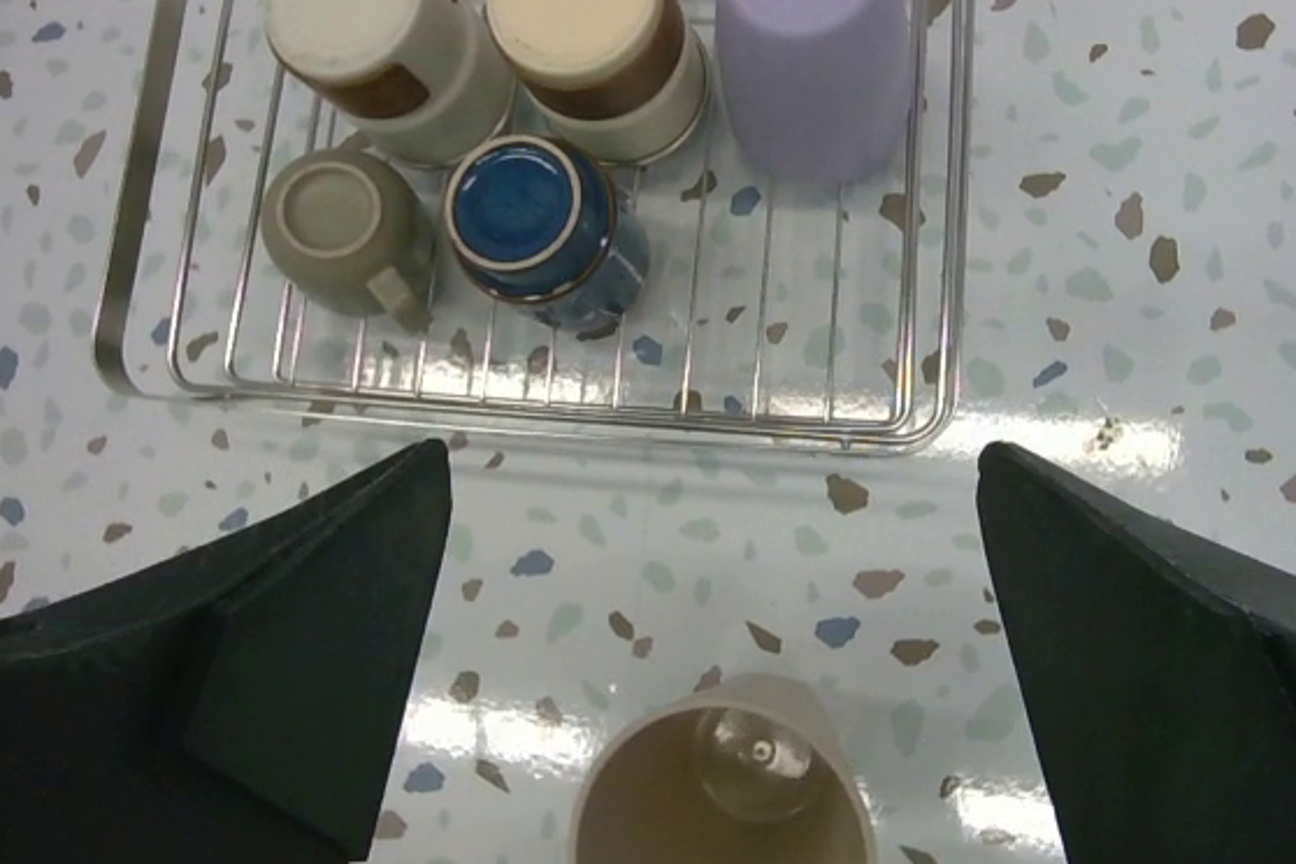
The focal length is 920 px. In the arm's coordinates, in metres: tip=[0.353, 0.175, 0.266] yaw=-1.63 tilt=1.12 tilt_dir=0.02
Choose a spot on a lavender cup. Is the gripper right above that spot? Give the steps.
Lavender cup: at (811, 17)
Where the gripper would land: (809, 537)
Error right in the image ≈ 0.013 m
Error up in the image ≈ 0.153 m
Image right, in the arm's axes = (cos(yaw), sin(yaw)) = (cos(-1.63), sin(-1.63)) = (-0.059, -0.998)
Image up, in the arm's axes = (-sin(yaw), cos(yaw)) = (0.998, -0.059)
Move = error right × image right + error up × image up = 0.013 × (-0.059, -0.998) + 0.153 × (0.998, -0.059) = (0.152, -0.022) m
Goal = tip + move = (0.353, 0.175) + (0.152, -0.022) = (0.505, 0.153) m
Length of the move = √(0.152² + (-0.022)²) = 0.154 m
Lined up (within 0.02 m)? 0.154 ≥ 0.02, so no
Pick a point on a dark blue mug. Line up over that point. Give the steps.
Dark blue mug: at (544, 231)
Where the gripper would land: (809, 537)
Error right in the image ≈ -0.082 m
Error up in the image ≈ 0.098 m
Image right, in the arm's axes = (cos(yaw), sin(yaw)) = (cos(-1.63), sin(-1.63)) = (-0.059, -0.998)
Image up, in the arm's axes = (-sin(yaw), cos(yaw)) = (0.998, -0.059)
Move = error right × image right + error up × image up = -0.082 × (-0.059, -0.998) + 0.098 × (0.998, -0.059) = (0.103, 0.076) m
Goal = tip + move = (0.353, 0.175) + (0.103, 0.076) = (0.456, 0.251) m
Length of the move = √(0.103² + 0.076²) = 0.128 m
Lined up already (within 0.02 m)? 0.128 ≥ 0.02, so no
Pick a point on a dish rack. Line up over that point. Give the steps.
Dish rack: at (797, 317)
Where the gripper would land: (809, 537)
Error right in the image ≈ -0.003 m
Error up in the image ≈ 0.095 m
Image right, in the arm's axes = (cos(yaw), sin(yaw)) = (cos(-1.63), sin(-1.63)) = (-0.059, -0.998)
Image up, in the arm's axes = (-sin(yaw), cos(yaw)) = (0.998, -0.059)
Move = error right × image right + error up × image up = -0.003 × (-0.059, -0.998) + 0.095 × (0.998, -0.059) = (0.095, -0.003) m
Goal = tip + move = (0.353, 0.175) + (0.095, -0.003) = (0.448, 0.172) m
Length of the move = √(0.095² + (-0.003)²) = 0.095 m
Lined up already (within 0.02 m)? 0.095 ≥ 0.02, so no
